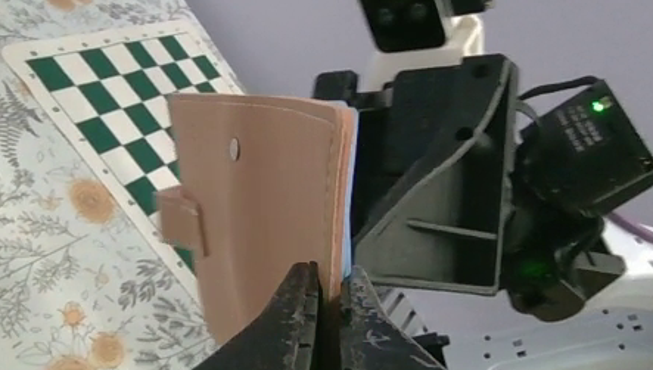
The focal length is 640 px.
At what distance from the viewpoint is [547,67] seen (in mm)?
781

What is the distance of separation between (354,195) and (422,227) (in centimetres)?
7.1

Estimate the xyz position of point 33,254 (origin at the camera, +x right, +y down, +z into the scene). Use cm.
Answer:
(-22.6, 5.4, 49.0)

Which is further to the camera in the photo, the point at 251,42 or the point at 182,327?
the point at 251,42

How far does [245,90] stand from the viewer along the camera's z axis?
0.909m

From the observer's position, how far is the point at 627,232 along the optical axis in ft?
1.423

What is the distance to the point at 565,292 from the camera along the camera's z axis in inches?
14.72

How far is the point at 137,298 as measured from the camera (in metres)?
0.544

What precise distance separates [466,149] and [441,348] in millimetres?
359

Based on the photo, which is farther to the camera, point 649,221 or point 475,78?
point 649,221

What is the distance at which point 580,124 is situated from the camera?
323 millimetres

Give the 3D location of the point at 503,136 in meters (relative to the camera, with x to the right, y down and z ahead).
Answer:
(0.074, -0.020, 0.265)

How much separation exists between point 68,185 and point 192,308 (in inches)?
6.13

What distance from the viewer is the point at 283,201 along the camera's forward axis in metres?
0.161

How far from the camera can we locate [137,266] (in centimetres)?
56.5

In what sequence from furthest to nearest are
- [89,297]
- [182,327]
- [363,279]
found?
[182,327]
[89,297]
[363,279]

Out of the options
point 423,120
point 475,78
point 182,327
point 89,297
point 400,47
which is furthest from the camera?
point 182,327

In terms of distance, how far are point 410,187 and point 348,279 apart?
0.107 meters

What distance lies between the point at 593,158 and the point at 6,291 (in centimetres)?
40.0

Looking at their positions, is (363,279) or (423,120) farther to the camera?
(423,120)

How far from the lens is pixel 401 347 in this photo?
0.093m

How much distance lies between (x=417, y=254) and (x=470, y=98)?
0.235ft

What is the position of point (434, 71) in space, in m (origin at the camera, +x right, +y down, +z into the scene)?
(0.050, -0.052, 0.294)
